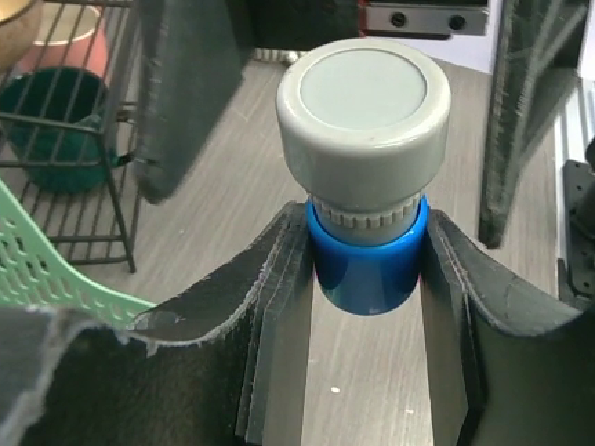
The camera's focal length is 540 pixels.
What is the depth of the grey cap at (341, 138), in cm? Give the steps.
True size ~ 2.9 cm
Edges: (281, 131), (443, 150)
Apparent size = sqrt((443 - 281)**2 + (150 - 131)**2) = 163 px
Depth = focal length * true size / apparent size = 540 * 2.9 / 163 = 9.6 cm
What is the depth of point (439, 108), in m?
0.10
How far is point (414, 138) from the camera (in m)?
0.09
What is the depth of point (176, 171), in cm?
14.5
